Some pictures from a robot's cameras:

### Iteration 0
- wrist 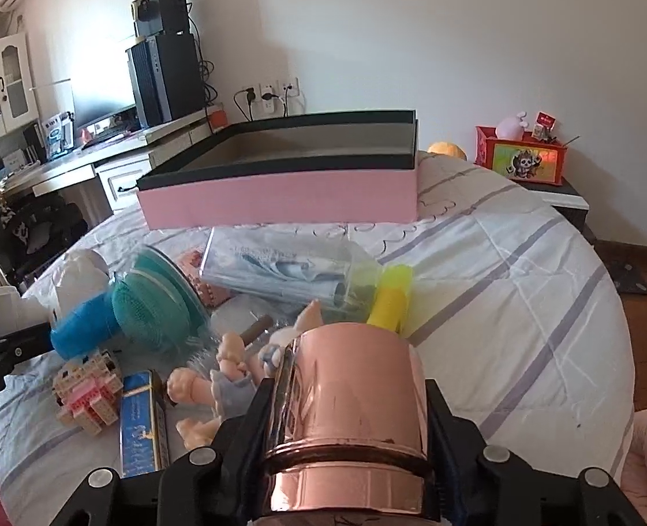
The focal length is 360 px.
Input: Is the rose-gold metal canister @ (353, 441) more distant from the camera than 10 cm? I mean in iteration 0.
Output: No.

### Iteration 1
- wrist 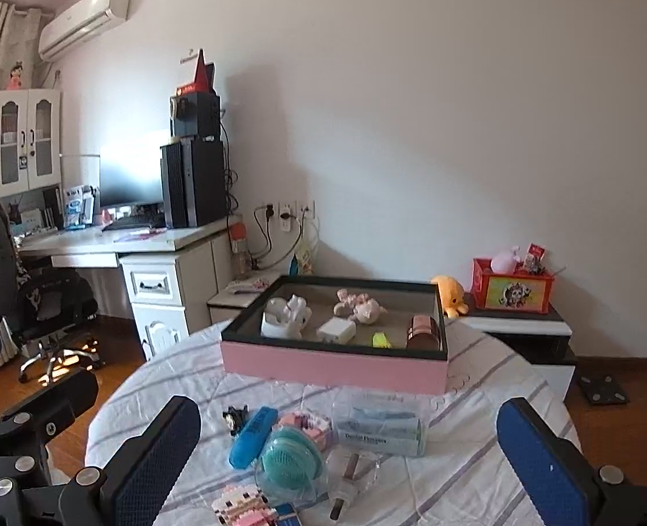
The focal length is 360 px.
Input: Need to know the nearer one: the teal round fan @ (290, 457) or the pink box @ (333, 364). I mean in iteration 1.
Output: The teal round fan.
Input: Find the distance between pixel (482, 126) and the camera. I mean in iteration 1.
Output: Roughly 137.2 cm.
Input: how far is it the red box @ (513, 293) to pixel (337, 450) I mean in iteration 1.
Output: Roughly 125.9 cm.
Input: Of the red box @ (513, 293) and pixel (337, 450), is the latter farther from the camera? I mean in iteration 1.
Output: No.
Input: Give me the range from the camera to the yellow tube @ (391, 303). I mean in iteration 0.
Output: Roughly 17.4 cm.
